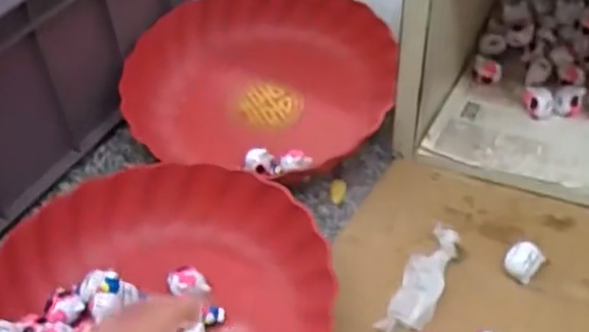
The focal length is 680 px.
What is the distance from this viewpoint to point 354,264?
0.496m

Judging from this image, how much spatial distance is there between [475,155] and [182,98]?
0.885 ft

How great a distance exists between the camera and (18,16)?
50.2 cm

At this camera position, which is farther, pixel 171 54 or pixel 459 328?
pixel 171 54

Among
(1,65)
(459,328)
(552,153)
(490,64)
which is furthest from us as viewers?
(490,64)

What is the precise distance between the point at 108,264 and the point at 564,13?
0.486m

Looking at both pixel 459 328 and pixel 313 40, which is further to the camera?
pixel 313 40

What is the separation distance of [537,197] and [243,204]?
22.8cm

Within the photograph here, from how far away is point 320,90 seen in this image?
637mm

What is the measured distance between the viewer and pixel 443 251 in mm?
493

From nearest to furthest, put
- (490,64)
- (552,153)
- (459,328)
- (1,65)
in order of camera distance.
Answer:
(459,328) → (1,65) → (552,153) → (490,64)

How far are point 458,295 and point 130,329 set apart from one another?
0.251 m

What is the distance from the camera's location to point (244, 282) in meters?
0.496

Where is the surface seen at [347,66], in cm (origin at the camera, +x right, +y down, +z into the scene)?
(5.0, -9.3, 63.7)

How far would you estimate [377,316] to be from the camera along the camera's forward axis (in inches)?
18.21

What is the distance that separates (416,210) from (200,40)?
285 millimetres

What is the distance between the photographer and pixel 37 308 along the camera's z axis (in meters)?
0.483

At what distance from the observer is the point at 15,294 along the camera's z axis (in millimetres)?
478

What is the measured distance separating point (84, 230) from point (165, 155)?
0.319 feet

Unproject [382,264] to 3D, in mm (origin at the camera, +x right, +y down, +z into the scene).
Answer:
(63, 71, 496)

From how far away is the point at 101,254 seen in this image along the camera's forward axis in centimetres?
52.2

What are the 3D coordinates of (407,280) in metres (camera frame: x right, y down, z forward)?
(0.079, 0.080, 0.481)
